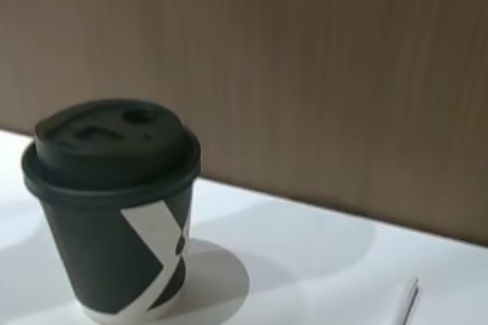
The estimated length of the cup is 120 millimetres.
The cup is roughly 79 millimetres across.
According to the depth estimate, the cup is 254 millimetres from the camera.
